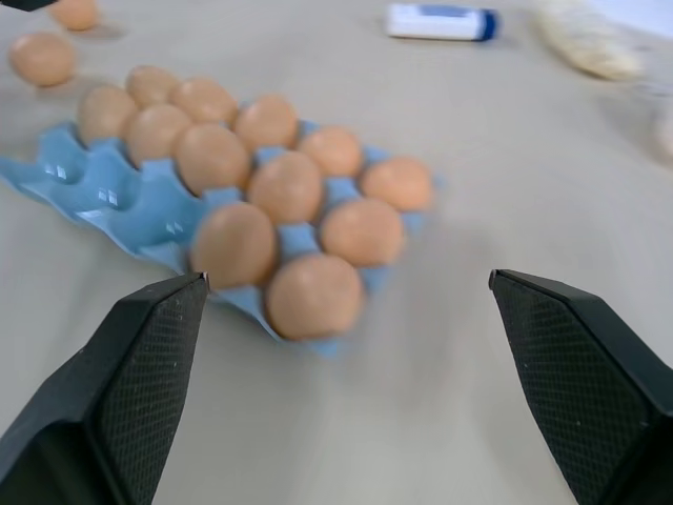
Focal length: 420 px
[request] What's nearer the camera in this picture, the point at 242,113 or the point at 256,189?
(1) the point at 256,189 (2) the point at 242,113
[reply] (1)
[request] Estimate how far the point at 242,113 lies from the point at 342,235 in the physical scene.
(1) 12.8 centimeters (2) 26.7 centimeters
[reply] (1)
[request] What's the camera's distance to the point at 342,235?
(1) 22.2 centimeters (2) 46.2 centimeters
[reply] (1)
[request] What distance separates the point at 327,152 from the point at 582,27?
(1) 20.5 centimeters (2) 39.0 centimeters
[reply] (2)
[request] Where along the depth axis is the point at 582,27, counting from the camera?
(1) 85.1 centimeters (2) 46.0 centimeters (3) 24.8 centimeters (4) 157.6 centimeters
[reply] (2)
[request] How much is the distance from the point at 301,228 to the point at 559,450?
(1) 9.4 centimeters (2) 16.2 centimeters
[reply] (2)
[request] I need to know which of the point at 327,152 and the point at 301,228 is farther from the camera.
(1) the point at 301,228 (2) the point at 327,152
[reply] (2)
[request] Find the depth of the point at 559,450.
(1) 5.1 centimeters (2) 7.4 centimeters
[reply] (2)
